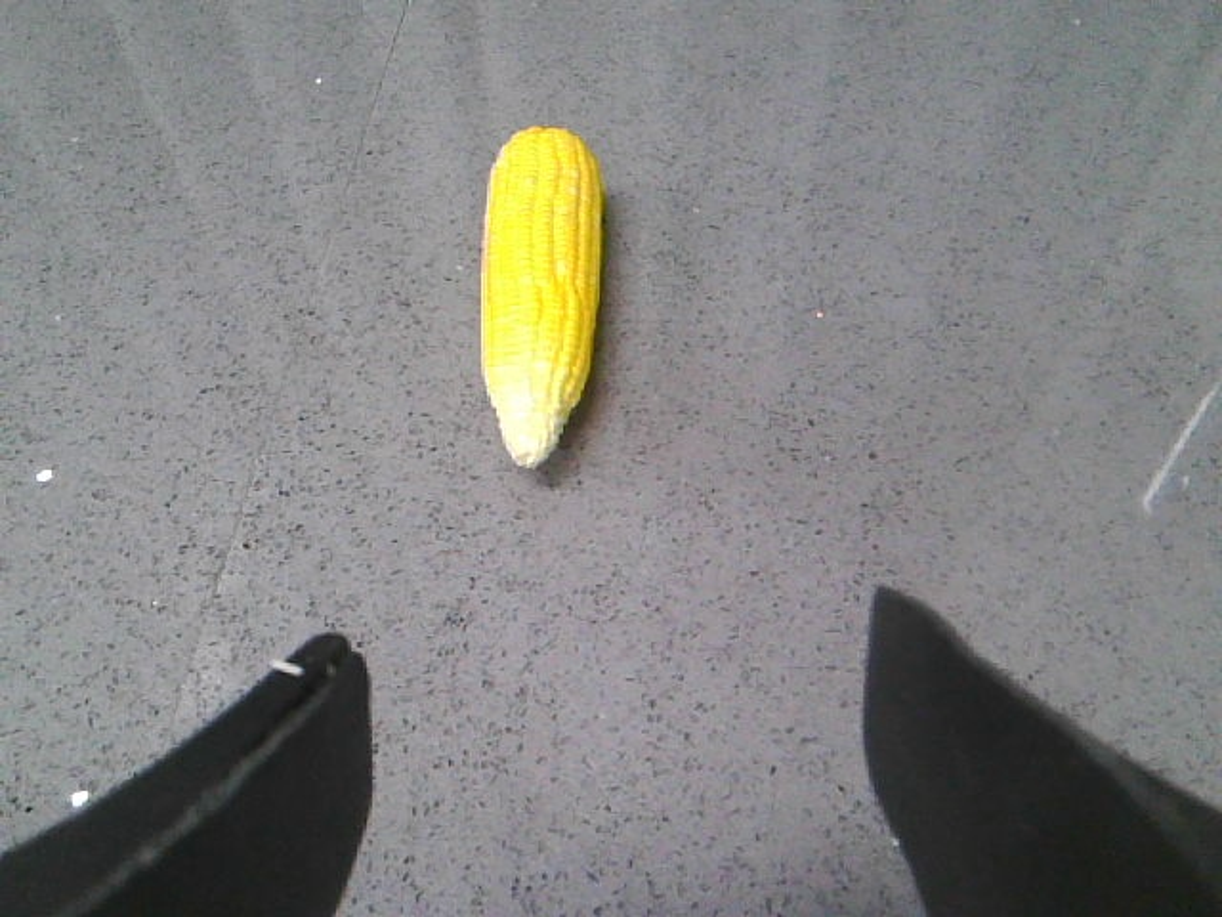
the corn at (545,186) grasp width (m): 0.045
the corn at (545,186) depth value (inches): 15.7
